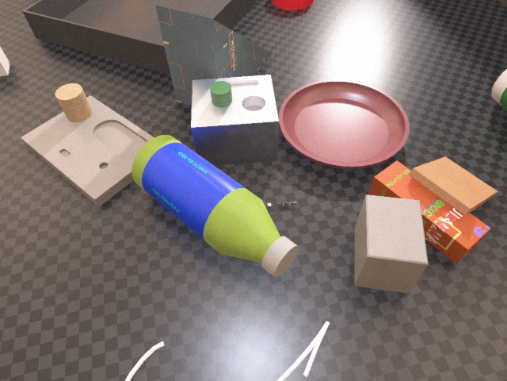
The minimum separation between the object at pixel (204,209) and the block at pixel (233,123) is 0.3 inches.
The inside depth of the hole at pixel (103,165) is 0.2 inches.
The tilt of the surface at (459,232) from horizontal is 0 degrees.
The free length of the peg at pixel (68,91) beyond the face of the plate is 1.2 inches.
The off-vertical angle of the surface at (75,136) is 90 degrees.
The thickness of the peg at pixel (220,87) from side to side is 0.8 inches.
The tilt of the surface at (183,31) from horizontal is 90 degrees.
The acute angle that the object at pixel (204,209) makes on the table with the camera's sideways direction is 42 degrees.
